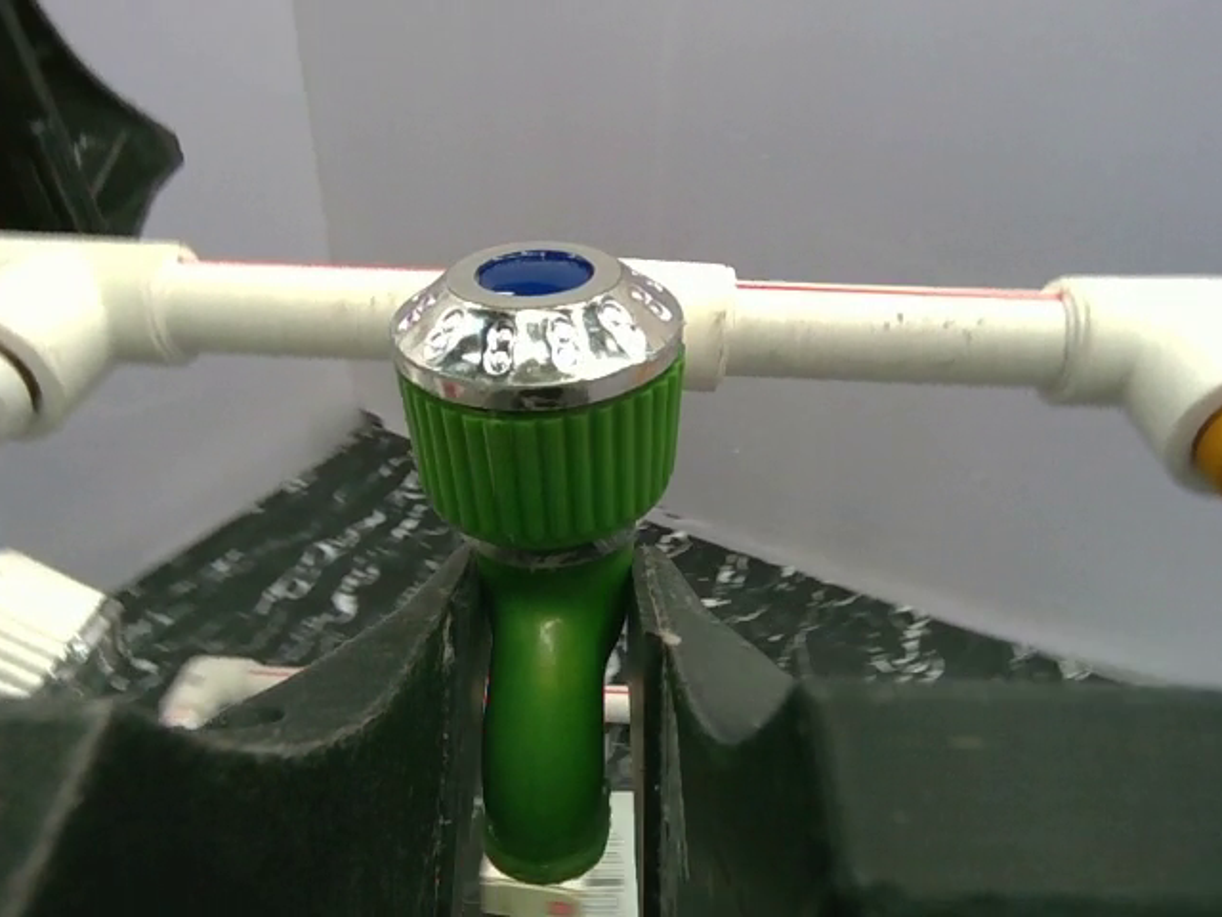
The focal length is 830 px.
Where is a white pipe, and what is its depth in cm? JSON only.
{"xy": [812, 333], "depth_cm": 20.7}
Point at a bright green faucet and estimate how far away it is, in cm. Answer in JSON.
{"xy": [537, 339], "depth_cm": 10.0}
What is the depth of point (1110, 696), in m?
0.034
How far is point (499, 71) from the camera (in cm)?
67.0
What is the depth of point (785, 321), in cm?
20.7
